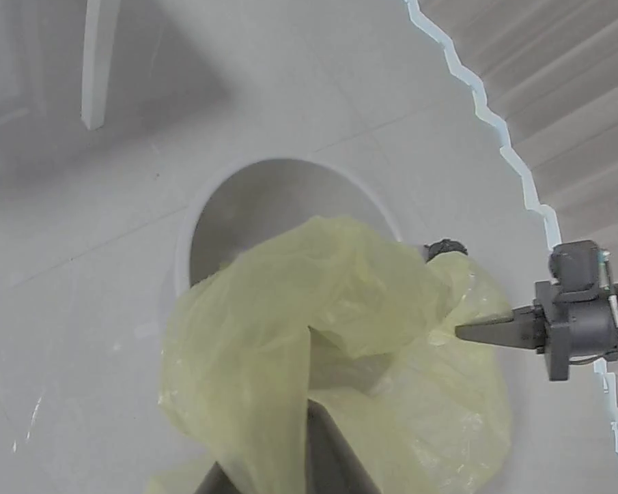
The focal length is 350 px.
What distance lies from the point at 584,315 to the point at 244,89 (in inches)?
23.93

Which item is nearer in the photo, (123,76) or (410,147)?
(123,76)

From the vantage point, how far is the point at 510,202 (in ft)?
3.516

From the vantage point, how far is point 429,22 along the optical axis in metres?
1.139

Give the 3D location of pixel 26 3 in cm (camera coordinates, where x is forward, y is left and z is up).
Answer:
(40.8, 48.1, 41.6)

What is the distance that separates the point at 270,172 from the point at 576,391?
1345mm

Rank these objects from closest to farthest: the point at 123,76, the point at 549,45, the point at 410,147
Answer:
the point at 123,76
the point at 410,147
the point at 549,45

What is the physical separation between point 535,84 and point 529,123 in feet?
0.482

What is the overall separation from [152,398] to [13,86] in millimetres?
487

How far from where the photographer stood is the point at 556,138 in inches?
41.30

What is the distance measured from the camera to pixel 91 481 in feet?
1.076

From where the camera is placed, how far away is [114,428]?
36.2 centimetres

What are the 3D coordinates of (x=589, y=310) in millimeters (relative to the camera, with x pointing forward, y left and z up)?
(244, -226, -54)

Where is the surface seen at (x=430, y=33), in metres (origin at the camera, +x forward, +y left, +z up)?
(1.161, -0.470, 0.786)

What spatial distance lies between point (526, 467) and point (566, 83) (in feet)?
3.781

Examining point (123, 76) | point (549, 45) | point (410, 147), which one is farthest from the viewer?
point (549, 45)

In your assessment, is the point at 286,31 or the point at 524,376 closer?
the point at 286,31

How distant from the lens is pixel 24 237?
1.176ft

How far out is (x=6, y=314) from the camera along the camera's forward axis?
12.83 inches

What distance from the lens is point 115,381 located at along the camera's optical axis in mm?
378

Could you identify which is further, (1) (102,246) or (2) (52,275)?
(1) (102,246)

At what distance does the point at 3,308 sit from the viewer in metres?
0.325

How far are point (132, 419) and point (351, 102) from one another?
2.399 feet
